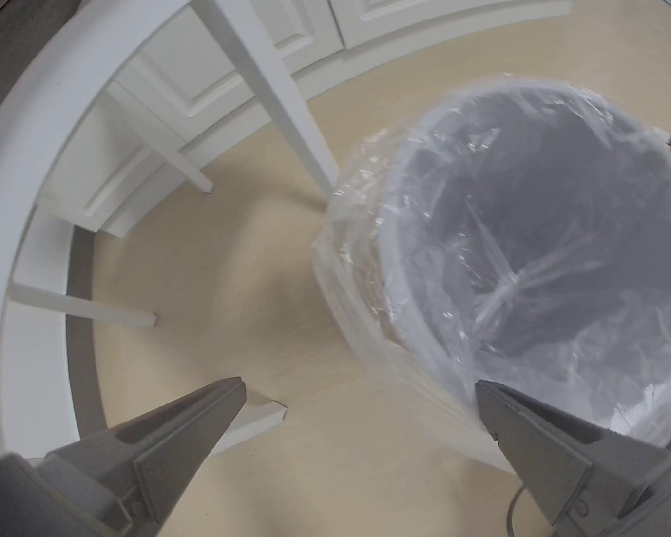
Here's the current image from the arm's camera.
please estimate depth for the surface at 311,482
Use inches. ~12.7 in
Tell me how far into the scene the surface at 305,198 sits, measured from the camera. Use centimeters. ~45.2 cm
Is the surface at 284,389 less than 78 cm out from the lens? yes
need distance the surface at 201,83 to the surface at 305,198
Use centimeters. ~31.5 cm
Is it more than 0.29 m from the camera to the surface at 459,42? yes
